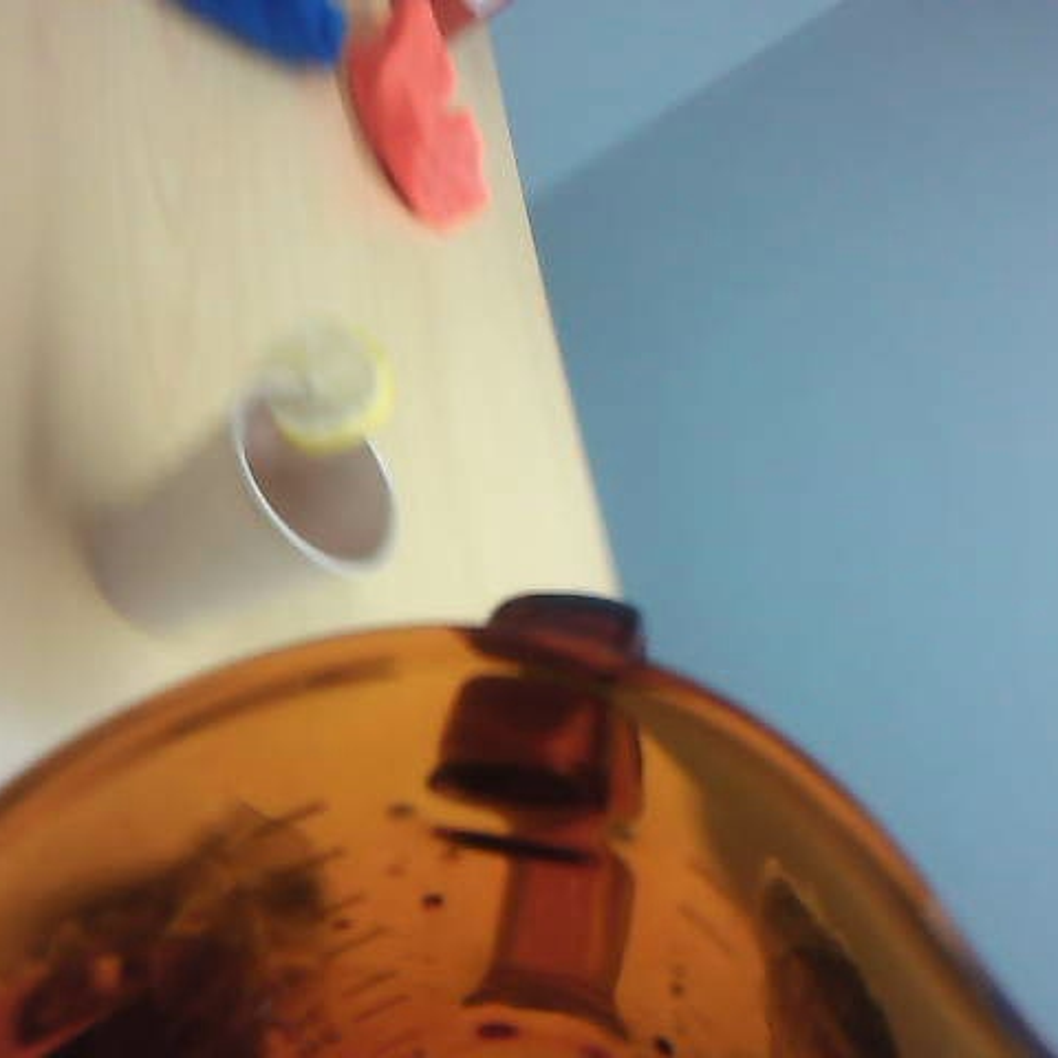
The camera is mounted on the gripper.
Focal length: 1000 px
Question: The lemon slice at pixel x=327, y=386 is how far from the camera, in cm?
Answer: 36.9 cm

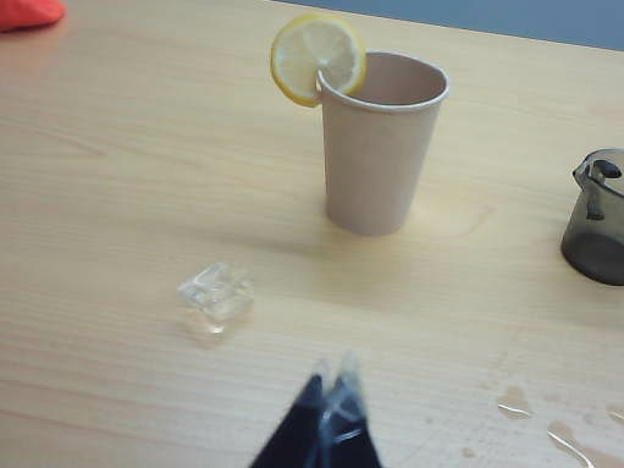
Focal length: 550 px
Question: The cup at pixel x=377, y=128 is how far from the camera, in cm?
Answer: 28.5 cm

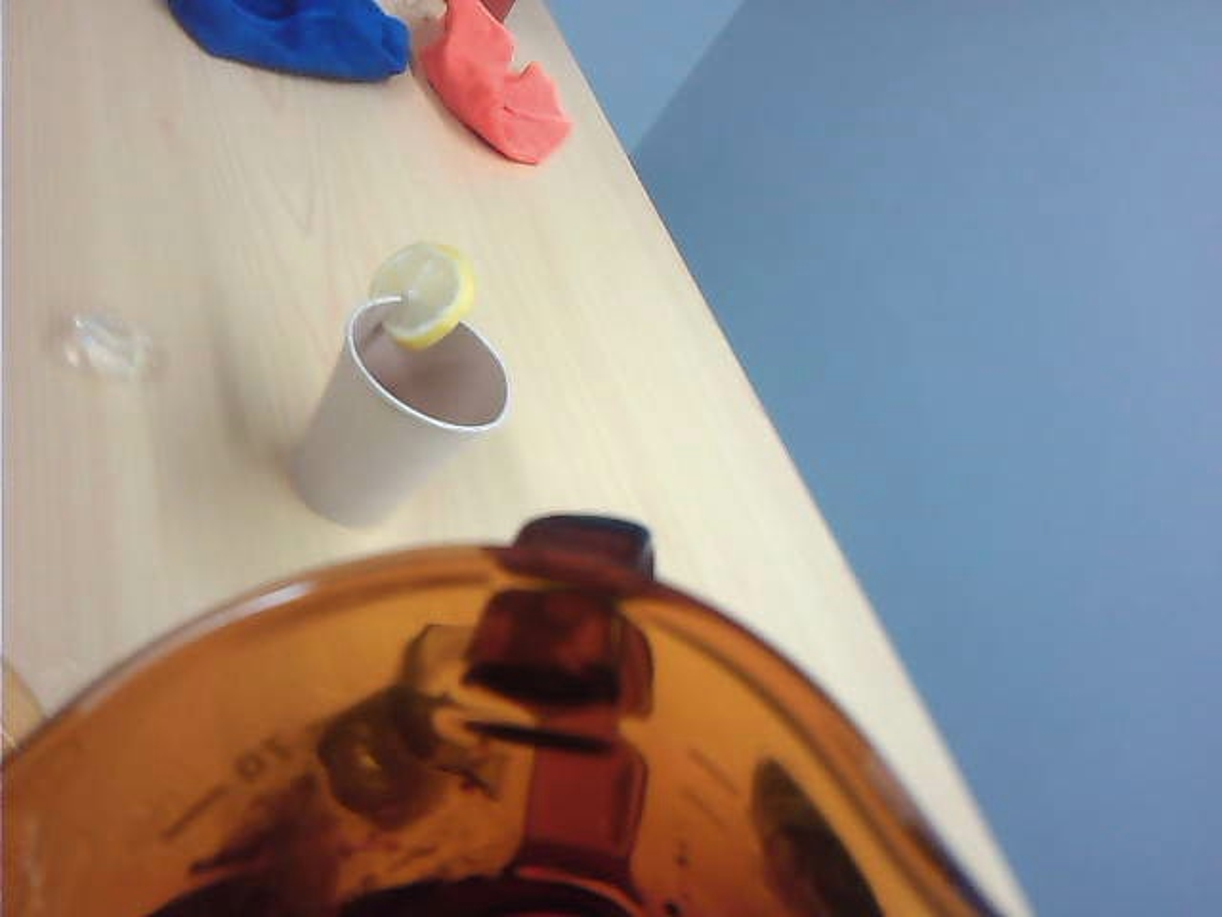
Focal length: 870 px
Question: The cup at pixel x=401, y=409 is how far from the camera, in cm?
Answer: 34.3 cm

